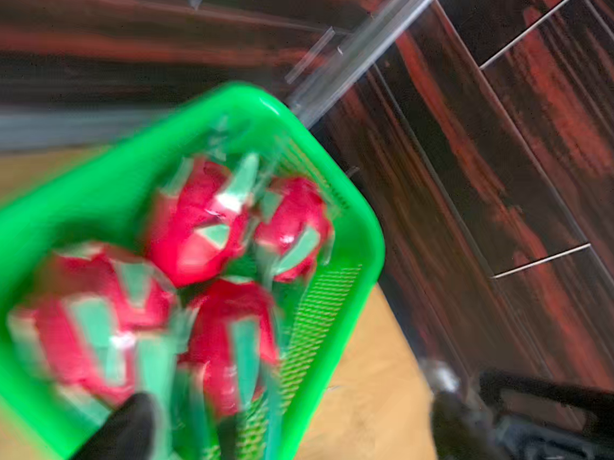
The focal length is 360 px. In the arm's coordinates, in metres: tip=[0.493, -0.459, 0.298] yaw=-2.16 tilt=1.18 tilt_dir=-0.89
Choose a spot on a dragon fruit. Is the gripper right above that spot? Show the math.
Dragon fruit: pixel (295, 228)
Going straight down, the gripper lands at: (73, 452)
Error right in the image ≈ 0.135 m
Error up in the image ≈ 0.183 m
Image right, in the arm's axes = (cos(yaw), sin(yaw)) = (cos(-2.16), sin(-2.16)) = (-0.556, -0.831)
Image up, in the arm's axes = (-sin(yaw), cos(yaw)) = (0.831, -0.556)
Move = error right · image right + error up · image up = 0.135 · (-0.556, -0.831) + 0.183 · (0.831, -0.556) = (0.077, -0.214) m
Target = tip + move = (0.493, -0.459) + (0.077, -0.214) = (0.570, -0.673) m
Distance to move = √(0.077² + (-0.214)²) = 0.227 m
Lined up (within 0.02 m)? 0.227 ≥ 0.02, so no
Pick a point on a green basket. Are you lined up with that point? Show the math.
Green basket: pixel (94, 203)
Going straight down, the gripper lands at: (73, 452)
Error right in the image ≈ -0.048 m (as if seen from straight overhead; perspective puts the point's pixel right of the landing spot)
Error up in the image ≈ 0.145 m
Image right, in the arm's axes = (cos(yaw), sin(yaw)) = (cos(-2.16), sin(-2.16)) = (-0.556, -0.831)
Image up, in the arm's axes = (-sin(yaw), cos(yaw)) = (0.831, -0.556)
Move = error right · image right + error up · image up = -0.048 · (-0.556, -0.831) + 0.145 · (0.831, -0.556) = (0.147, -0.041) m
Target = tip + move = (0.493, -0.459) + (0.147, -0.041) = (0.640, -0.500) m
Distance to move = √(0.147² + (-0.041)²) = 0.153 m
Lined up (within 0.02 m)? 0.153 ≥ 0.02, so no
